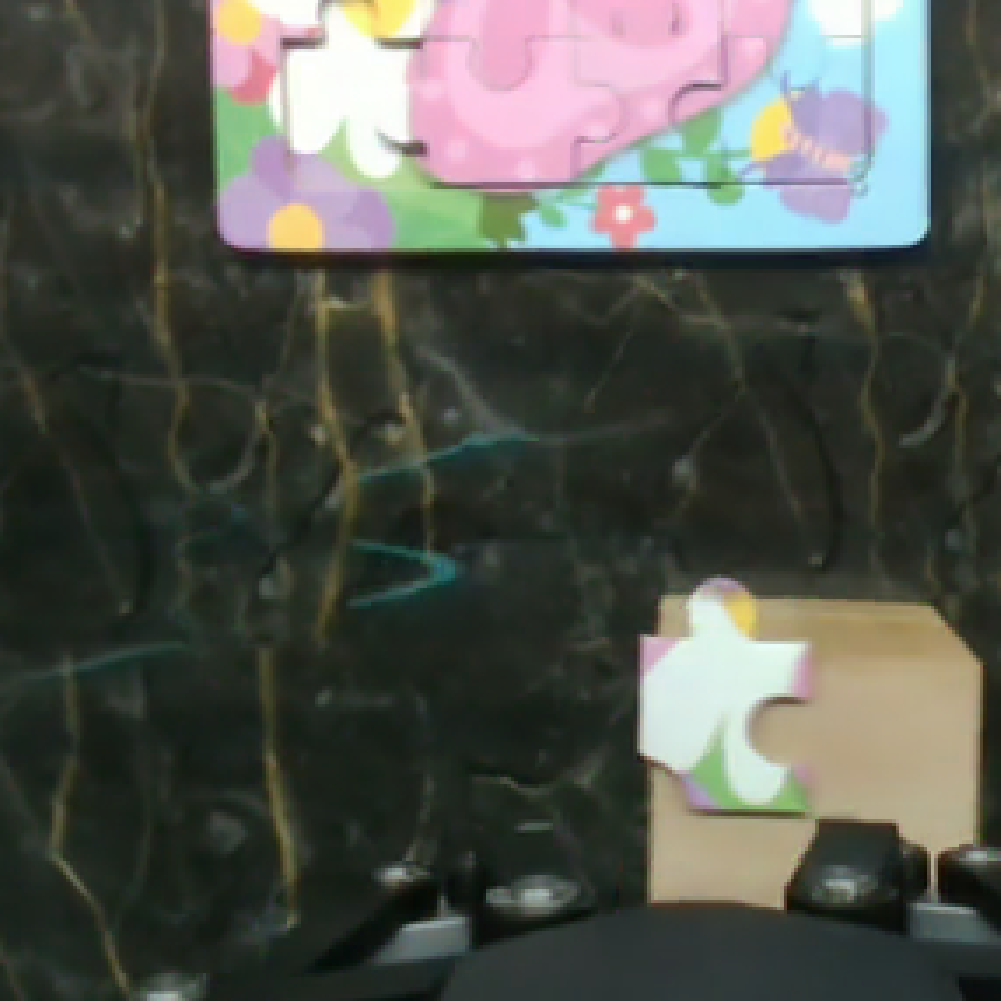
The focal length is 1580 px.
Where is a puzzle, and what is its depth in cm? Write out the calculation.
Pixel: (572, 26)
Opposite edges: (211, 26), (925, 26)
Size in pixels = 925 - 211 = 714 px
Physical size ~ 14.8 cm
Depth = focal length * physical size / size in pixels = 1580 * 14.8 / 714 = 32.8 cm
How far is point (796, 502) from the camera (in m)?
0.34
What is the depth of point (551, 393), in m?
0.33
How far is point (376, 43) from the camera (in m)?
0.33
